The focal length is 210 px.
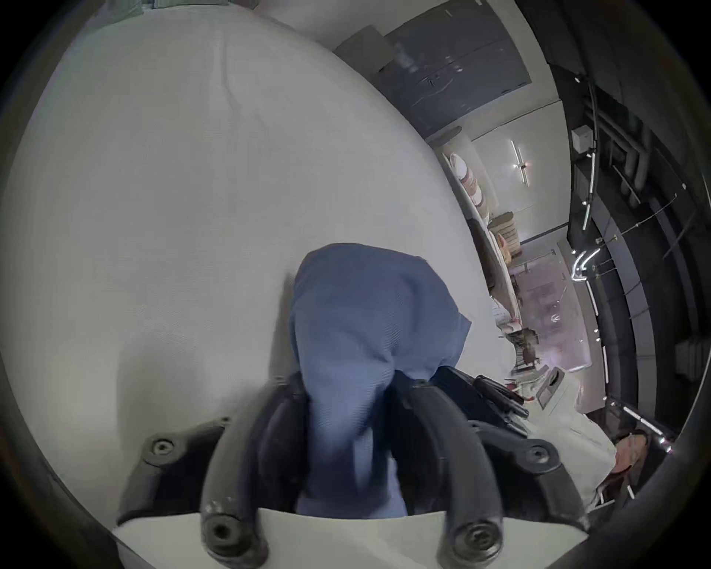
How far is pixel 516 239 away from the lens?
4142mm

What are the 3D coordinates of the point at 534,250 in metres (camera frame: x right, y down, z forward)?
(5.120, -0.961, 4.591)

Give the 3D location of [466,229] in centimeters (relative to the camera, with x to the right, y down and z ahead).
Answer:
(45.9, -22.7, 78.2)

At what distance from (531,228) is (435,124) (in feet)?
12.16

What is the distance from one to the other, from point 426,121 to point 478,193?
1285 mm

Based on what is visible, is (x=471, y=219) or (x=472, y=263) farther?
(x=471, y=219)

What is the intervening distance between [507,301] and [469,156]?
2062 mm

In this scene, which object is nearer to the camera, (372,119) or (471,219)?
(372,119)

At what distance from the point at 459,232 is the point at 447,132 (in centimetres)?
270.9

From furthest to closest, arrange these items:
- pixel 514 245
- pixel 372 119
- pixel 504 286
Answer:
pixel 514 245 → pixel 504 286 → pixel 372 119

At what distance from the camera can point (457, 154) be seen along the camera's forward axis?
2.34 m

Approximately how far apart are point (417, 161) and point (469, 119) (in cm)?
272.5

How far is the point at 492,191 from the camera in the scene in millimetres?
2914

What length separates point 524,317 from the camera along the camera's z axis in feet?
19.84

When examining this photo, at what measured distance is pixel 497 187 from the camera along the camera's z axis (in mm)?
2990

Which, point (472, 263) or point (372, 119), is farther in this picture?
point (472, 263)

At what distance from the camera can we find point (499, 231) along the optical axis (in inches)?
153.26

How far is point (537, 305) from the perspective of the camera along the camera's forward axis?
17.483 feet

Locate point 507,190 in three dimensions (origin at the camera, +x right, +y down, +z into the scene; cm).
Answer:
(283.1, -174.8, 302.2)

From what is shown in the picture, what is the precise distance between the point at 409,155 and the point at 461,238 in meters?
0.30

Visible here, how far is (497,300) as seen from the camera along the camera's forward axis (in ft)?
5.76

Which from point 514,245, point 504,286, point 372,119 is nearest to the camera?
point 372,119

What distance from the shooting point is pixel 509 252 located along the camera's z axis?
14.380 feet
